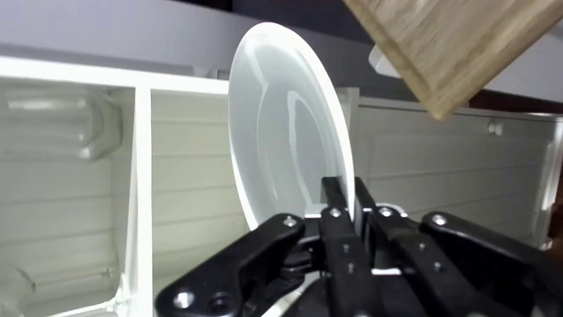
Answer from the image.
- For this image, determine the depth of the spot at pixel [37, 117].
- 45.8 centimetres
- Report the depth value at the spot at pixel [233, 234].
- 69.0 centimetres
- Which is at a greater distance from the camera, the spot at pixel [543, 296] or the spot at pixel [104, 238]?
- the spot at pixel [104, 238]
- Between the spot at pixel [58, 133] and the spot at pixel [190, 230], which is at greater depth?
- the spot at pixel [190, 230]
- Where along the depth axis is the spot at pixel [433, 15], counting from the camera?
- 24.6 centimetres
